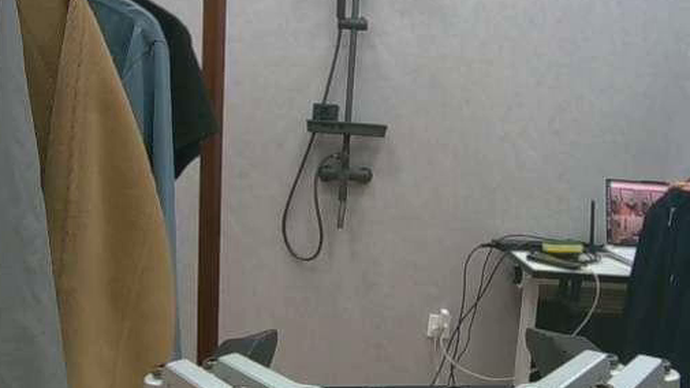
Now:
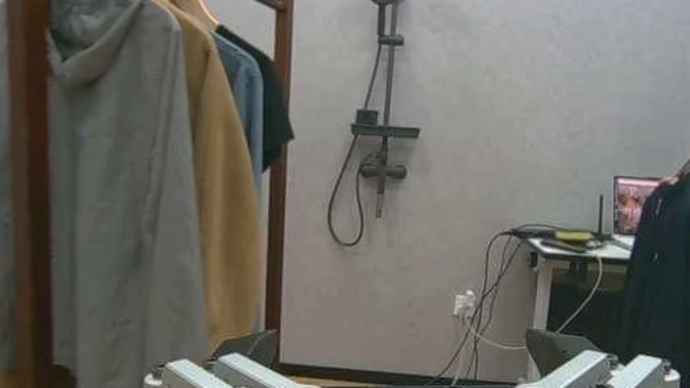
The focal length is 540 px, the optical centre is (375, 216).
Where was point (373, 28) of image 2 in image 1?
[332, 9]
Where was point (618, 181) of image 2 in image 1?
[610, 184]
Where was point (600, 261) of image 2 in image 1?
[597, 279]
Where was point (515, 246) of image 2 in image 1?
[497, 260]
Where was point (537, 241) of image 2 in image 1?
[522, 254]
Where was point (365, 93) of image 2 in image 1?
[323, 85]
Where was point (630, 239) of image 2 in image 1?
[628, 252]
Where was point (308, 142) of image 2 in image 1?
[257, 142]
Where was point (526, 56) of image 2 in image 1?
[506, 44]
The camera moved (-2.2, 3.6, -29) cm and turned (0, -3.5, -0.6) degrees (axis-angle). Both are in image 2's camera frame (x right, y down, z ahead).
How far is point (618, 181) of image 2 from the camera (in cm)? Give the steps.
Same point in image 1: (610, 184)
Lens distortion: small
Corrected for the turn = (610, 184) rotated by (0, 3.5, 0.6) degrees = (651, 186)
Disparity in x = 651 - 618 = 33 px
Pixels from centre = 651 - 375 = 276 px
Depth = (focal length × move right - pixels from centre × move ahead) / disparity = (540 × (-2.2) - 276 × (-29)) / 33 = (-1188 - (-8004)) / 33 = 6816 / 33 = 206.5 cm
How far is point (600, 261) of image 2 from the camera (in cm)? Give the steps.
Same point in image 1: (597, 279)
Lens distortion: small
Corrected for the turn = (597, 279) rotated by (0, 3.5, 0.6) degrees = (636, 283)
Disparity in x = 636 - 600 = 36 px
Pixels from centre = 636 - 375 = 261 px
Depth = (focal length × move right - pixels from centre × move ahead) / disparity = (540 × (-2.2) - 261 × (-29)) / 36 = (-1188 - (-7569)) / 36 = 6381 / 36 = 177.2 cm
